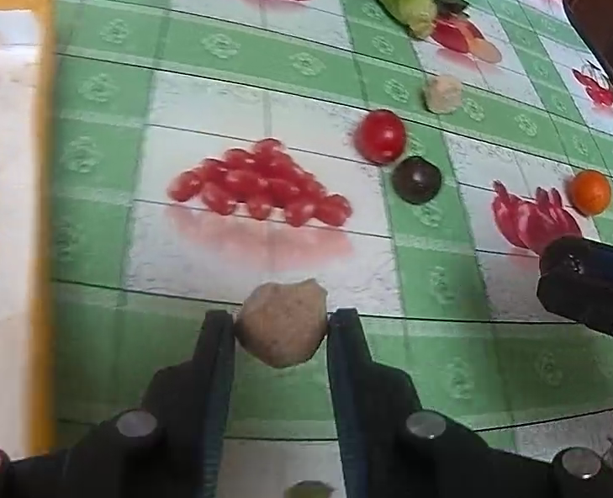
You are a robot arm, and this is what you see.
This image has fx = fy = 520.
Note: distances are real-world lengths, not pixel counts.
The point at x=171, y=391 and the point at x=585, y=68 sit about 58.5 cm from each other.
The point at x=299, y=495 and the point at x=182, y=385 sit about 12.8 cm from each other.
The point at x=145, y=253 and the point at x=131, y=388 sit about 6.2 cm from each other.
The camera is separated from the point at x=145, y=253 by 22.4 cm.
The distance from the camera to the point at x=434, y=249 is 28.5 cm.
